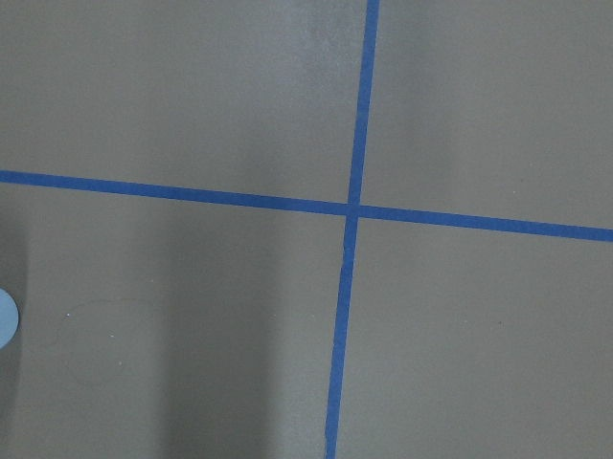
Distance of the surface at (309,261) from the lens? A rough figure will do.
Roughly 14 in.
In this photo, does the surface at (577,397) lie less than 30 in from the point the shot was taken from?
Yes.
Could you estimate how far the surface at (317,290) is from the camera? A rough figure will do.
Roughly 14 in.
